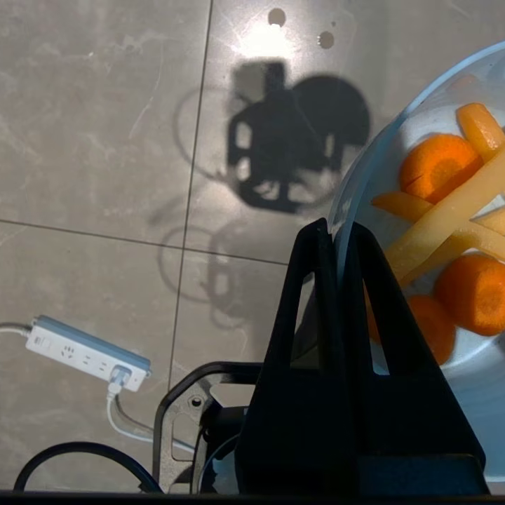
how long the power strip at (65, 344) in real life
Estimated 21.1 cm.

What's the depth to the power strip at (65, 344)?
Approximately 78.9 cm.

To pick up the power strip at (65, 344), how wide is it across?
I'd put it at 6.2 cm.

